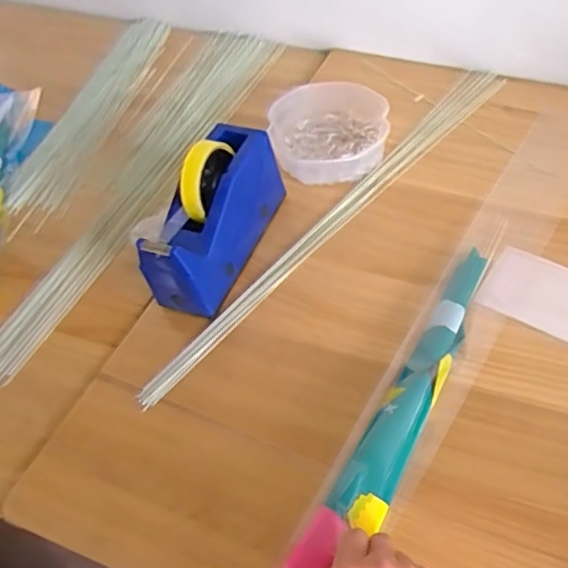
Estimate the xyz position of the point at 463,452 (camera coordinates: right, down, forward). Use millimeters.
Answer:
(160, 150, 463)

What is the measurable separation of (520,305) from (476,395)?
5.02 inches

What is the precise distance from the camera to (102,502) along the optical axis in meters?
0.521

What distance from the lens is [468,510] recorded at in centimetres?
43.3

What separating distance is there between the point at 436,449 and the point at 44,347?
442mm

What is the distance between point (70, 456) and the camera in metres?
0.558

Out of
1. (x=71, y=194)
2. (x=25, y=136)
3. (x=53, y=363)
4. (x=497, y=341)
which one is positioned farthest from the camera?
(x=25, y=136)

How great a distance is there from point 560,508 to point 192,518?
32.7 centimetres

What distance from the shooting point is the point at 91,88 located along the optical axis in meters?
0.973

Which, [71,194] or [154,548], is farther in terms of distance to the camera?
[71,194]

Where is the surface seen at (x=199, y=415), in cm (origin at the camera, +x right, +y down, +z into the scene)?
(-8.2, 13.5, 57.1)

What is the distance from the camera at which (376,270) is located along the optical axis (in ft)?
2.102

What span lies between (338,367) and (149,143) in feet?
1.549

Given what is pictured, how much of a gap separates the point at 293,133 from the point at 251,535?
1.751 ft

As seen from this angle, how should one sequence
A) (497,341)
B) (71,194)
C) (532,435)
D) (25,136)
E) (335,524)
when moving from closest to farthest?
(335,524)
(532,435)
(497,341)
(71,194)
(25,136)

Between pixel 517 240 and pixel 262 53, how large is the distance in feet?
1.826

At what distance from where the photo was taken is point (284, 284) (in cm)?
64.7

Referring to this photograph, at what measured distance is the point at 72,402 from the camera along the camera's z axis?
0.590 m

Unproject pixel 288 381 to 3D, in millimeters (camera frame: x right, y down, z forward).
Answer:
(7, 102, 572)

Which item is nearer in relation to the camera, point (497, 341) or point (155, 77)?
point (497, 341)

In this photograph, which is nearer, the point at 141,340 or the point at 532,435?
the point at 532,435

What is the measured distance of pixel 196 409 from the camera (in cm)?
57.4

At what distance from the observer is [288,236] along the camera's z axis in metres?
0.687
